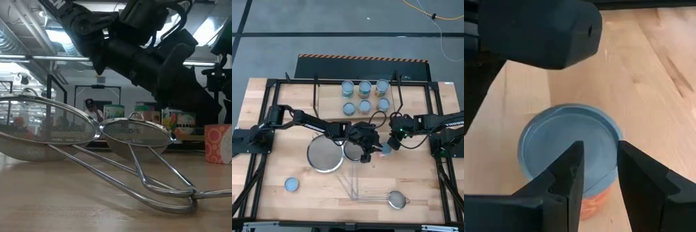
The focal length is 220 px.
**Moving forward 0.91cm along where it's aimed, does the hand stay short of the orange-red can at (563, 139)?**
Yep

**For alignment with the orange-red can at (563, 139), what lateral step should the arm take? Answer in centimeters. Round it. Leave out the unit. Count right as positive.**
-2

